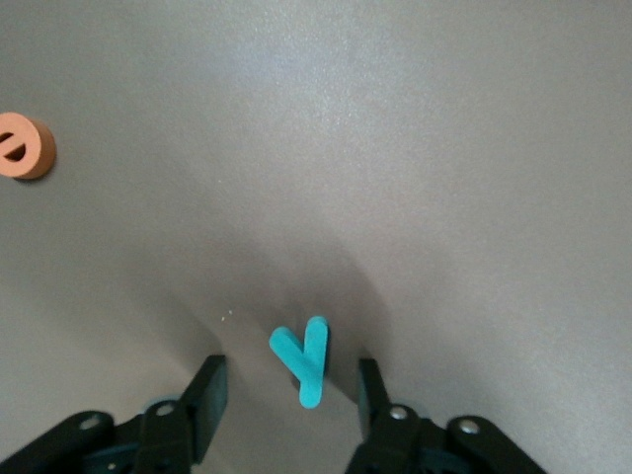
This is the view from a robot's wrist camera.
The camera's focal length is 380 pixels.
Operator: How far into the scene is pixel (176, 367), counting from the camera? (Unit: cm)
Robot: 16.0 cm
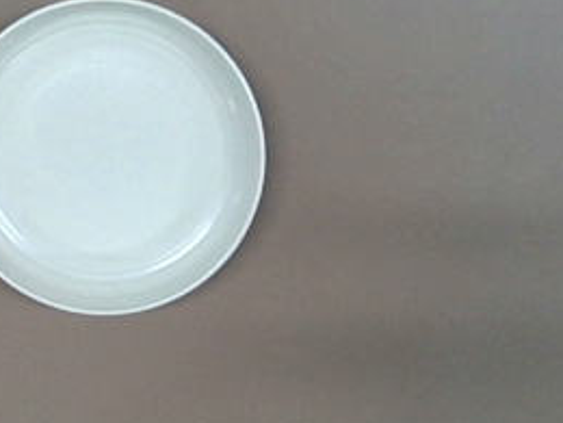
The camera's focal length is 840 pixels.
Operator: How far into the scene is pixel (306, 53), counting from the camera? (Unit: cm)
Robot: 53.6 cm
